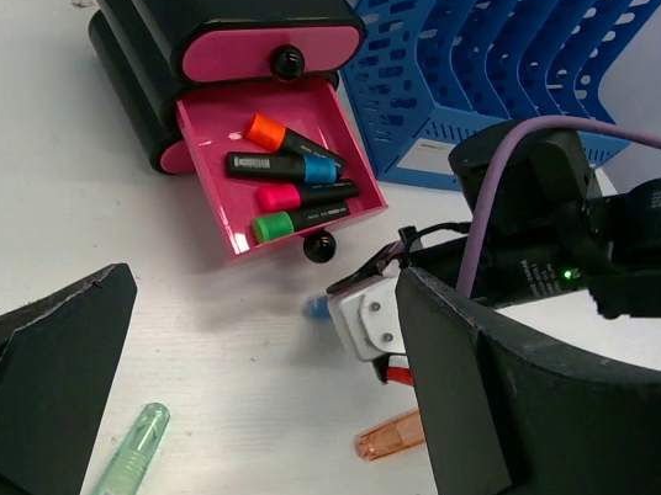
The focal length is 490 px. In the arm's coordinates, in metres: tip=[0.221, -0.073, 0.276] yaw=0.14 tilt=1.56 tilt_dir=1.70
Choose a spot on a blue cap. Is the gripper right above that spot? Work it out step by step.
Blue cap: at (321, 169)
Spot straight below the gripper: (145, 457)
Error right in the image ≈ 0.111 m
Error up in the image ≈ 0.248 m
Image right, in the arm's axes = (cos(yaw), sin(yaw)) = (cos(0.14), sin(0.14)) = (0.990, 0.140)
Image up, in the arm's axes = (-sin(yaw), cos(yaw)) = (-0.140, 0.990)
Move = error right × image right + error up × image up = 0.111 × (0.990, 0.140) + 0.248 × (-0.140, 0.990) = (0.075, 0.261) m
Goal = tip + move = (0.221, -0.073) + (0.075, 0.261) = (0.296, 0.188) m
Length of the move = √(0.075² + 0.261²) = 0.272 m
Lined up (within 0.02 m)? 0.272 ≥ 0.02, so no
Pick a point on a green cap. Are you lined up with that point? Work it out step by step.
Green cap: at (271, 227)
Spot straight below the gripper: (145, 457)
Error right in the image ≈ 0.069 m
Error up in the image ≈ 0.178 m
Image right, in the arm's axes = (cos(yaw), sin(yaw)) = (cos(0.14), sin(0.14)) = (0.990, 0.140)
Image up, in the arm's axes = (-sin(yaw), cos(yaw)) = (-0.140, 0.990)
Move = error right × image right + error up × image up = 0.069 × (0.990, 0.140) + 0.178 × (-0.140, 0.990) = (0.043, 0.186) m
Goal = tip + move = (0.221, -0.073) + (0.043, 0.186) = (0.264, 0.113) m
Length of the move = √(0.043² + 0.186²) = 0.191 m
Lined up (within 0.02 m)? 0.191 ≥ 0.02, so no
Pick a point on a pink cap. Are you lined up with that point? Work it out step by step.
Pink cap: at (278, 198)
Spot straight below the gripper: (145, 457)
Error right in the image ≈ 0.072 m
Error up in the image ≈ 0.209 m
Image right, in the arm's axes = (cos(yaw), sin(yaw)) = (cos(0.14), sin(0.14)) = (0.990, 0.140)
Image up, in the arm's axes = (-sin(yaw), cos(yaw)) = (-0.140, 0.990)
Move = error right × image right + error up × image up = 0.072 × (0.990, 0.140) + 0.209 × (-0.140, 0.990) = (0.042, 0.217) m
Goal = tip + move = (0.221, -0.073) + (0.042, 0.217) = (0.263, 0.144) m
Length of the move = √(0.042² + 0.217²) = 0.221 m
Lined up (within 0.02 m)? 0.221 ≥ 0.02, so no
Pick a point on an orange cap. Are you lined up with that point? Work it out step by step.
Orange cap: at (266, 132)
Spot straight below the gripper: (145, 457)
Error right in the image ≈ 0.054 m
Error up in the image ≈ 0.272 m
Image right, in the arm's axes = (cos(yaw), sin(yaw)) = (cos(0.14), sin(0.14)) = (0.990, 0.140)
Image up, in the arm's axes = (-sin(yaw), cos(yaw)) = (-0.140, 0.990)
Move = error right × image right + error up × image up = 0.054 × (0.990, 0.140) + 0.272 × (-0.140, 0.990) = (0.015, 0.277) m
Goal = tip + move = (0.221, -0.073) + (0.015, 0.277) = (0.236, 0.204) m
Length of the move = √(0.015² + 0.277²) = 0.277 m
Lined up (within 0.02 m)? 0.277 ≥ 0.02, so no
